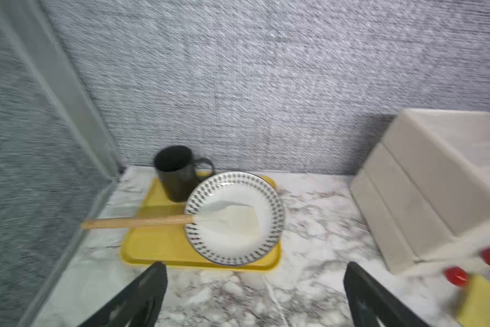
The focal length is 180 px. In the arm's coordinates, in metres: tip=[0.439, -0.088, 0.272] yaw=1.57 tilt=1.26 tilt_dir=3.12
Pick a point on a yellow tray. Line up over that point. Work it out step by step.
Yellow tray: pixel (159, 248)
Where the gripper would land: below the image
Error right in the image ≈ -0.152 m
Error up in the image ≈ 0.111 m
Image right, in the arm's axes = (cos(yaw), sin(yaw)) = (cos(1.57), sin(1.57)) = (0.001, 1.000)
Image up, in the arm's axes = (-sin(yaw), cos(yaw)) = (-1.000, 0.001)
Move = error right × image right + error up × image up = -0.152 × (0.001, 1.000) + 0.111 × (-1.000, 0.001) = (-0.111, -0.152) m
New position = tip + move = (0.439, -0.088) + (-0.111, -0.152) = (0.328, -0.240) m
Distance to move = √((-0.111)² + (-0.152)²) = 0.188 m
Lined up before the move (within 0.02 m)? 0.188 ≥ 0.02, so no
